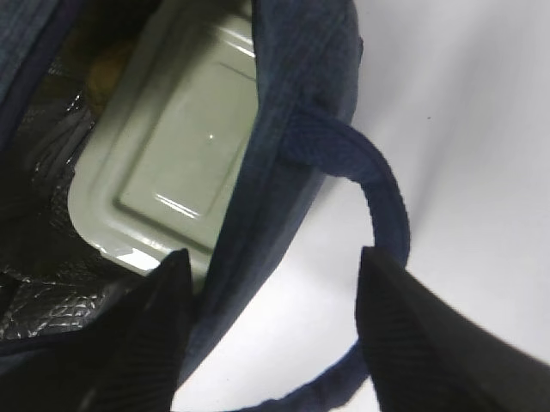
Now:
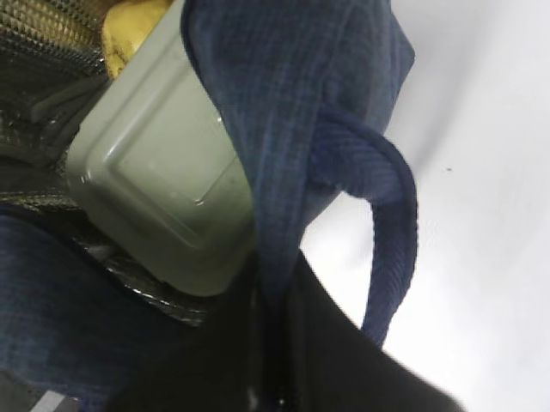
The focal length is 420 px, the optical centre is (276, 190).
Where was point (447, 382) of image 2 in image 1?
out of view
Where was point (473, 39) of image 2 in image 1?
out of view
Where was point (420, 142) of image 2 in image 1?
[532, 250]
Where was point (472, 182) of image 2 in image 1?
out of view
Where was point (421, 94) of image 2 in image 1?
[537, 200]
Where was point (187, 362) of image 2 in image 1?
on the gripper
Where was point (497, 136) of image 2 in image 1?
out of view
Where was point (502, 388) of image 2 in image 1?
out of view
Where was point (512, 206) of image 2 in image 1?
out of view
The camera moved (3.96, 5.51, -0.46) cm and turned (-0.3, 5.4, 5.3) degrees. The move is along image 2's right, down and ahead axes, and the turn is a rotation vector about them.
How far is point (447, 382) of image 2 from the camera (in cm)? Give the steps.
In image 1: out of view, so can't triangulate
Estimated depth ~ 28.1 cm
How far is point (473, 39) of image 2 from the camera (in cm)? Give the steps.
In image 1: out of view, so can't triangulate
Estimated depth ~ 27.8 cm
